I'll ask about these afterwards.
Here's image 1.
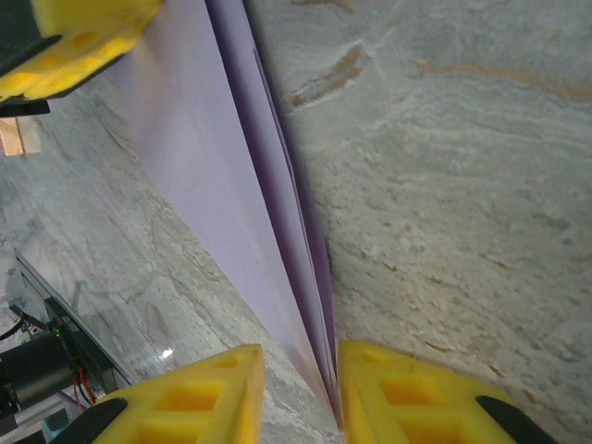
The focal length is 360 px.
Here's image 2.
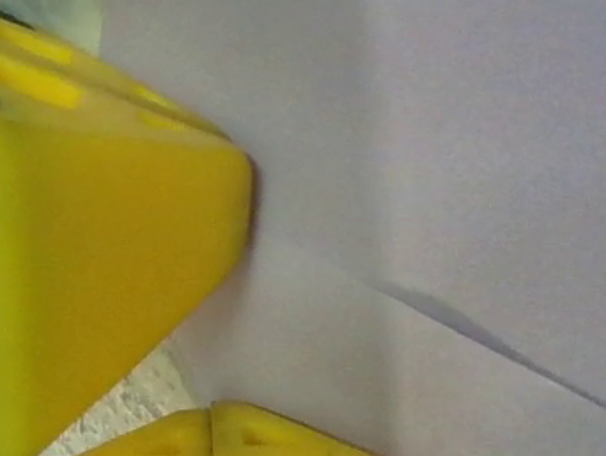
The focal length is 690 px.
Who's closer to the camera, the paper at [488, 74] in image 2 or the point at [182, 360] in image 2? the paper at [488, 74] in image 2
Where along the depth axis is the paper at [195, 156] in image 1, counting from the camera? 13.0 centimetres
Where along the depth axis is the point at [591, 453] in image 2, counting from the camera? 7.3 centimetres
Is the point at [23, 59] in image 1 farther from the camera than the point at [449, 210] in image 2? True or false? true
